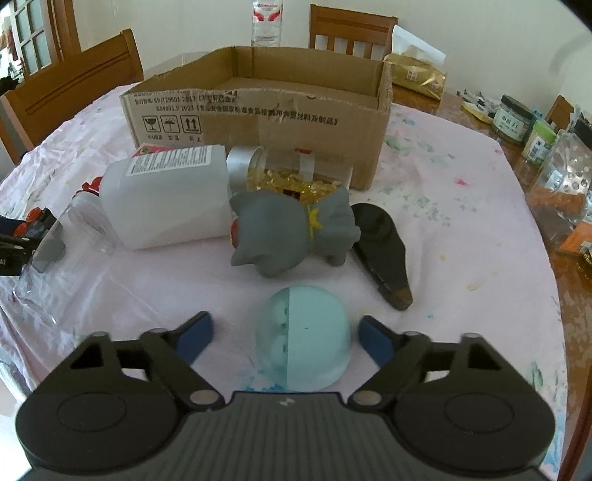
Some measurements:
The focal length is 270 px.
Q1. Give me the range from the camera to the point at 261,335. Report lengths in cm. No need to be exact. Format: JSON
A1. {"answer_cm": 13}

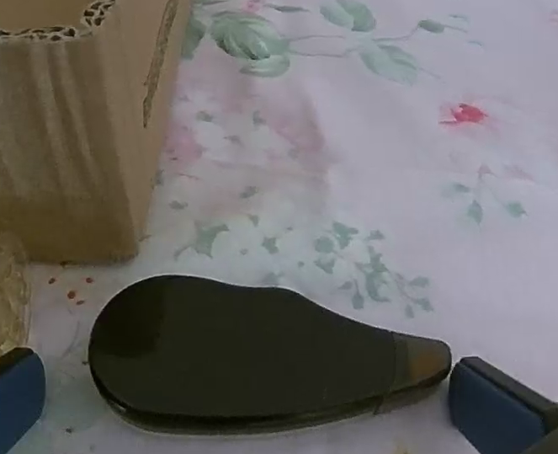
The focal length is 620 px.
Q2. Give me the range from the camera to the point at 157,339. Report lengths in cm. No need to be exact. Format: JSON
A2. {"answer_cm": 14}

